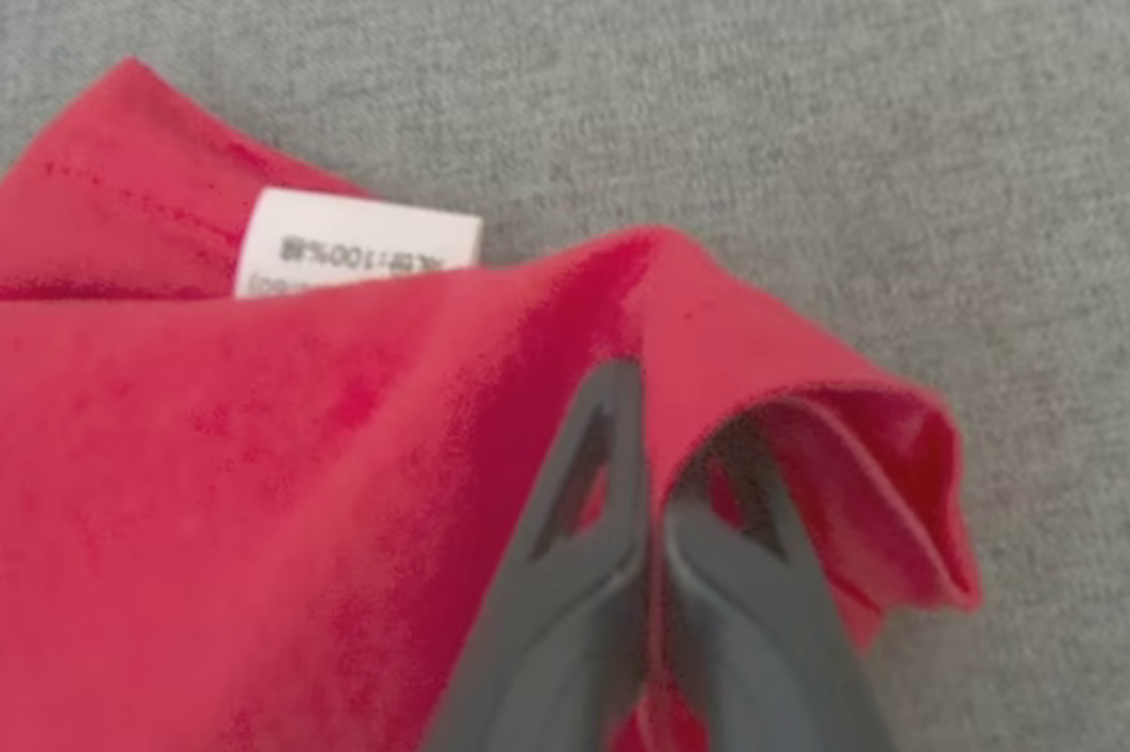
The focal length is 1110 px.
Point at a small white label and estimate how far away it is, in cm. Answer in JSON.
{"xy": [353, 239], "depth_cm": 12.4}
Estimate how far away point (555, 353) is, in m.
0.115
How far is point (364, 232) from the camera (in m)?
0.124
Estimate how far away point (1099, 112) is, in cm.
13.0
